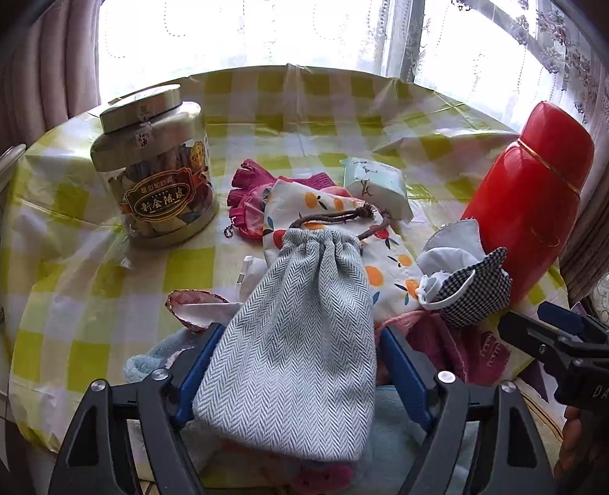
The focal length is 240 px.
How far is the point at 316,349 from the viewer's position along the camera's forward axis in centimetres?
9.8

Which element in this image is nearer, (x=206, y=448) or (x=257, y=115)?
(x=206, y=448)

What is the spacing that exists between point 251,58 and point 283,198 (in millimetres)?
486

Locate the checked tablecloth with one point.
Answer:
(92, 284)

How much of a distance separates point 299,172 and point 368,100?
0.946 ft

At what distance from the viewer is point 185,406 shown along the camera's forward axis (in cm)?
6.0

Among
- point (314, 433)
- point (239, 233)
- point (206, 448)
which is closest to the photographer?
point (314, 433)

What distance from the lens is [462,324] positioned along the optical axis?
15.2 cm

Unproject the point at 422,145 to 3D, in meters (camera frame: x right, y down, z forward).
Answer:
(0.235, -0.208, 0.408)

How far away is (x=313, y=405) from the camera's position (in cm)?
7.8

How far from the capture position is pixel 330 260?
131mm

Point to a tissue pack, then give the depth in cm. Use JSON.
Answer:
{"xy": [377, 183], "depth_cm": 27.5}

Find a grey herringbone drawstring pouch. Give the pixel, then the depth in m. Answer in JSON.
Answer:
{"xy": [302, 323], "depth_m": 0.105}

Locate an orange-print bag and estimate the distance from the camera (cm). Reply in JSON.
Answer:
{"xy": [318, 206], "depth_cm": 19.2}

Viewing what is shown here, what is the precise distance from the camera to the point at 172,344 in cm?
16.3

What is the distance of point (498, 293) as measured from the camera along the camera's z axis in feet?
0.46

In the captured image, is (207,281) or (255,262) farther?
(207,281)

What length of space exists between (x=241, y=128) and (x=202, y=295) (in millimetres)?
391

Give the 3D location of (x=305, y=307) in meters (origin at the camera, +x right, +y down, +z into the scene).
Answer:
(0.001, 0.028, 0.111)

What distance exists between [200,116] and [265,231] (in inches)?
6.33

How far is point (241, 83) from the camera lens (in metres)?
0.41

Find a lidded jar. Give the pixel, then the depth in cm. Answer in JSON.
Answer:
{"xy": [154, 167], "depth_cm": 18.2}
